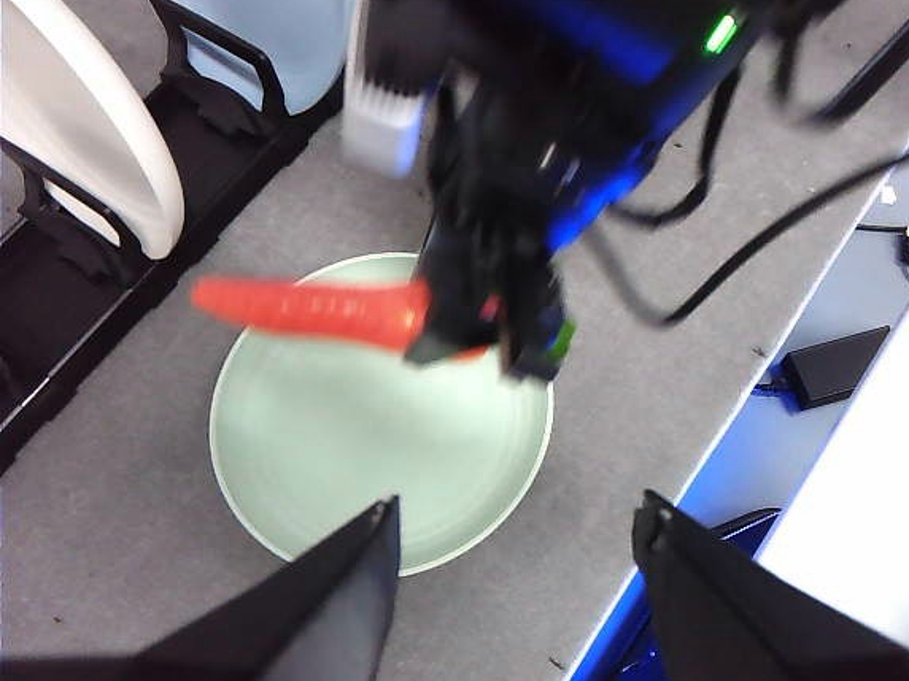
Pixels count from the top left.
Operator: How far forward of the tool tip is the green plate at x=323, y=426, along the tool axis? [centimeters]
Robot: 28.2 cm
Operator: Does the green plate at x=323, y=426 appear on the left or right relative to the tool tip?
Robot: left
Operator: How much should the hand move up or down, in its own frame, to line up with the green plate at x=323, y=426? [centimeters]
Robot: down: 11.2 cm
